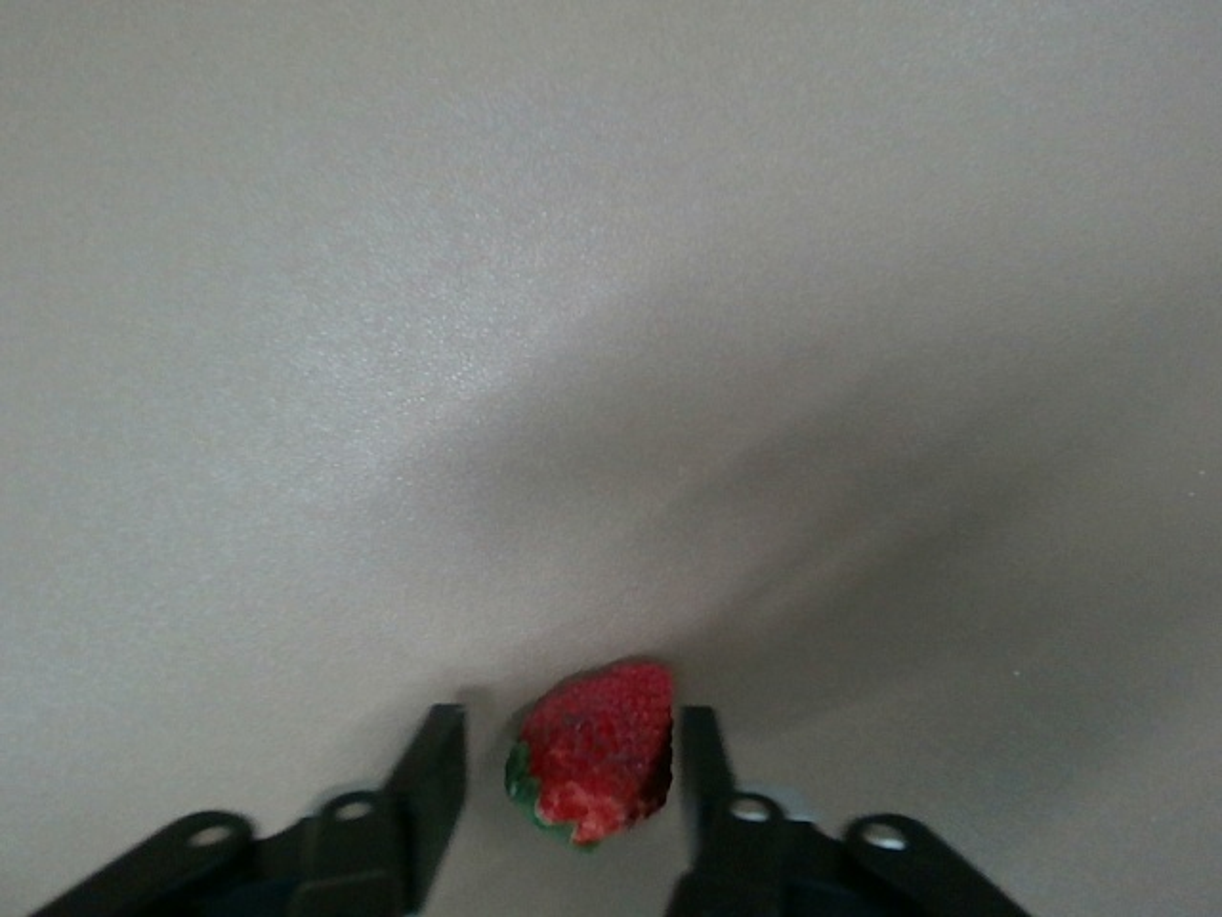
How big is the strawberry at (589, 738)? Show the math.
Physical size ~ 3.2 cm
Edge pixels: (589, 675), (589, 845)
Size in the image = 845 - 675 = 170 px
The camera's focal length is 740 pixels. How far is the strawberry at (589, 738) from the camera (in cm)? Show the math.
Depth = focal length * physical size / size in the image = 740 * 3.2 / 170 = 13.9 cm
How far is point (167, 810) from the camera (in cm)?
16.4
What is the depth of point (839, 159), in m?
0.150
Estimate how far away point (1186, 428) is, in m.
0.155
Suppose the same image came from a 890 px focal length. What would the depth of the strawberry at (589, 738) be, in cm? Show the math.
Depth = focal length * physical size / size in the image = 890 * 3.2 / 170 = 16.8 cm
